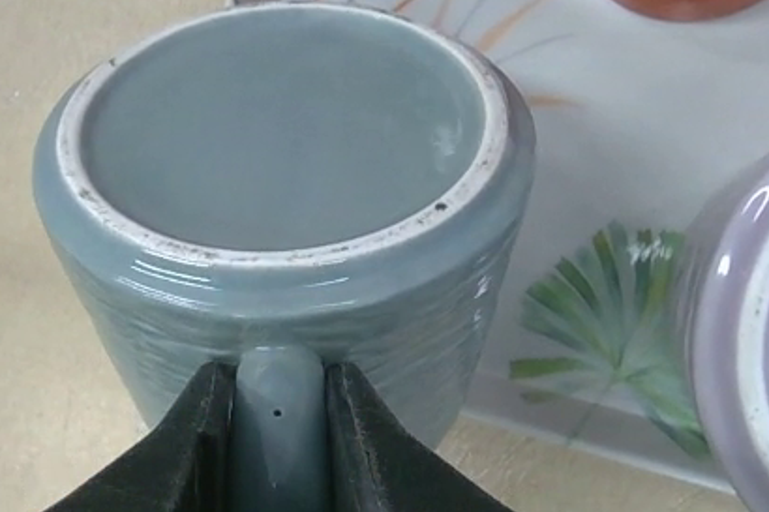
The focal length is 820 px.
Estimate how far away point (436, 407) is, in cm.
16.9
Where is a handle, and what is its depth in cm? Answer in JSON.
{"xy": [278, 452], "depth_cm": 11.8}
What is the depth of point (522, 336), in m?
0.241
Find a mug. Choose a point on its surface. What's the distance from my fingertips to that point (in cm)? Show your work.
Where the fingertips would meet: pixel (282, 379), depth ≈ 15.0 cm
Mug: pixel (284, 162), depth ≈ 16.5 cm
Forward = object depth - fingertip depth = 16.5 - 15.0 = 1.5 cm
Right of the fingertips ≈ 0.0 cm
Down from the fingertips ≈ -4.2 cm
Total distance = √(forward² + right² + down²) = √(1.5² + 0.0² + (-4.2)²) = 4.5 cm
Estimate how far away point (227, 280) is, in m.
0.137
